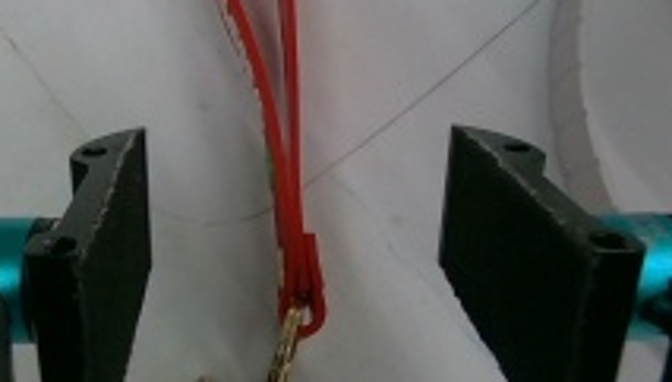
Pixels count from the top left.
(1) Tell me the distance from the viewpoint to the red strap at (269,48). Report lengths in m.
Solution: around 0.157 m
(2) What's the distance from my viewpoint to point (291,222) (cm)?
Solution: around 14.2 cm
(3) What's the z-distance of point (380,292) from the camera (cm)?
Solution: around 14.7 cm
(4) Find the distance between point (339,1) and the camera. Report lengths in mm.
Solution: around 160 mm
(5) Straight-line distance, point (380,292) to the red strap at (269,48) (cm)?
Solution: around 6.0 cm
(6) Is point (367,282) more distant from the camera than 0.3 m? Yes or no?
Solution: no
